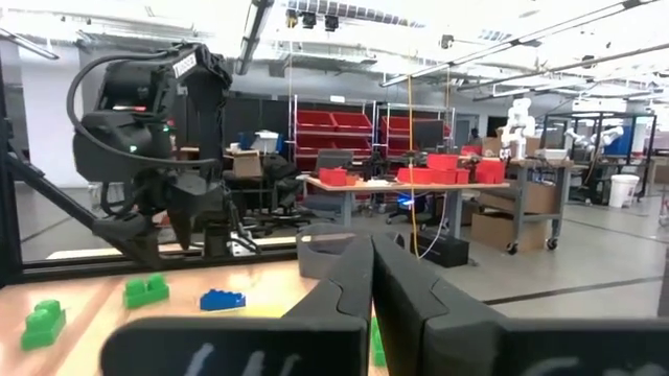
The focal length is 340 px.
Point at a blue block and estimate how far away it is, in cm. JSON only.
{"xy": [216, 301], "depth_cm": 52.6}
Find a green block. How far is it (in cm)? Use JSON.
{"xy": [45, 322], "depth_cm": 43.2}
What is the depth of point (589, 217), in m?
4.88
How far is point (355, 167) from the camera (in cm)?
290.2
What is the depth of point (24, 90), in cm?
451.5
